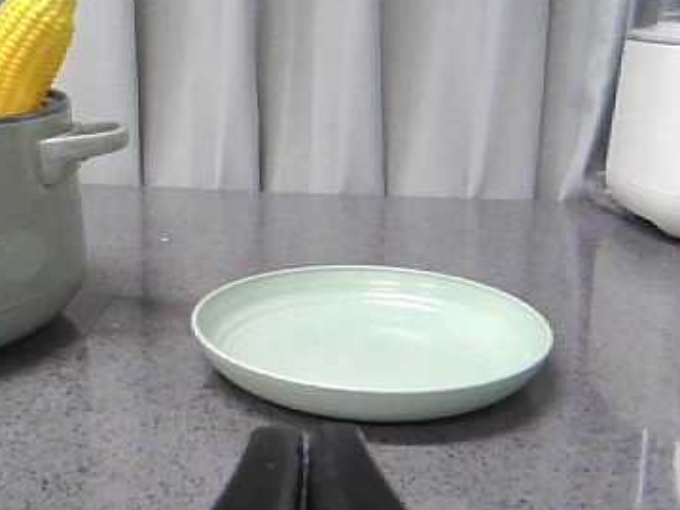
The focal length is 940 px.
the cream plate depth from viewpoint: 54.1 cm
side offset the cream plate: 2.7 cm to the right
